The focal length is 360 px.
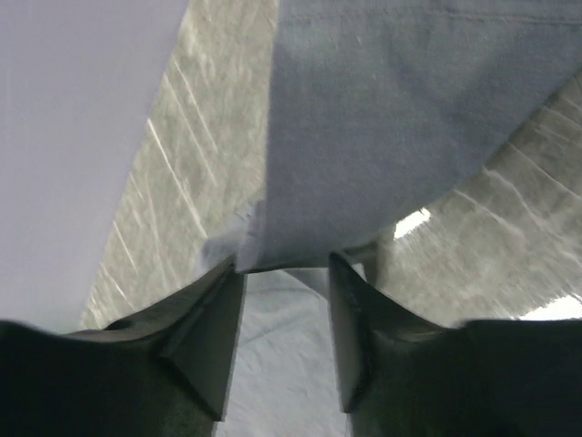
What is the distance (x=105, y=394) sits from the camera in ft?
0.159

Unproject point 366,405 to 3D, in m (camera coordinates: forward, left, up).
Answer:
(0.068, -0.013, -0.036)

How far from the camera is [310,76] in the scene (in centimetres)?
16.9

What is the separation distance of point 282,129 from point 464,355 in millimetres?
161

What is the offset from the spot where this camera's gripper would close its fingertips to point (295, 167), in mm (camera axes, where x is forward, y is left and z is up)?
(28, -4, 43)

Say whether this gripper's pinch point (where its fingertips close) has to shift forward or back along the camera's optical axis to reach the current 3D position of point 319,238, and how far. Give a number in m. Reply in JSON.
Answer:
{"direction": "forward", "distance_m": 0.025}

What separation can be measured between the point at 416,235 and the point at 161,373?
0.148 meters

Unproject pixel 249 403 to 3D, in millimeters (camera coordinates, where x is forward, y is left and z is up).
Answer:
(326, 45, -171)

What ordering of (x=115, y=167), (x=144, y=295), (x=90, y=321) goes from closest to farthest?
(x=115, y=167), (x=144, y=295), (x=90, y=321)

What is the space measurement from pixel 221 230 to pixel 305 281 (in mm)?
91

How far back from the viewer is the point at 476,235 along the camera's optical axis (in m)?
0.163

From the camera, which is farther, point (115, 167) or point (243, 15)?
point (115, 167)

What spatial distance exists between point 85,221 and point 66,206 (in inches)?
1.61

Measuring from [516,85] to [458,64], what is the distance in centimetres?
2.2

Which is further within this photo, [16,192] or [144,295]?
[144,295]

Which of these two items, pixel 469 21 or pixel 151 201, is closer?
pixel 469 21

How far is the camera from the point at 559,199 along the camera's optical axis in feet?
0.460

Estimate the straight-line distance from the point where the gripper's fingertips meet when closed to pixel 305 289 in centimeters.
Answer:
8.2

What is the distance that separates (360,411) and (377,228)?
0.124 m

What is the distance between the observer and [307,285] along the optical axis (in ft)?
0.726

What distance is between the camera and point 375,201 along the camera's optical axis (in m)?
0.168

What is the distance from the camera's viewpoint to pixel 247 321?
29.1cm

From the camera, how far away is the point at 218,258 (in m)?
0.291

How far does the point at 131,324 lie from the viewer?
0.075 meters

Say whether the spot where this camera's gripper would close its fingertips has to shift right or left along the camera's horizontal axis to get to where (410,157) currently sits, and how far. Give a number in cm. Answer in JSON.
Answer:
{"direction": "right", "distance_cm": 5.4}

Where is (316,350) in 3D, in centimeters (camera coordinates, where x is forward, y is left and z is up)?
(25.1, -1.2, -9.4)

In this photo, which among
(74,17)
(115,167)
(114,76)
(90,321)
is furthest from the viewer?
(90,321)
